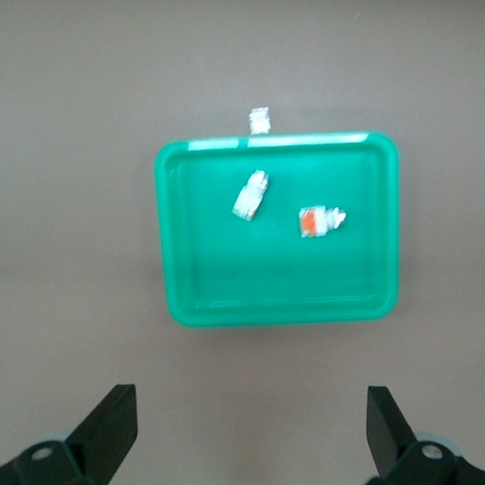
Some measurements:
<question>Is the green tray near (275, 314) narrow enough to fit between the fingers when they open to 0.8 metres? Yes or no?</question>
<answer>Yes.</answer>
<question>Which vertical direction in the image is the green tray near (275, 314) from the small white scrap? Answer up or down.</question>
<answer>Down.</answer>
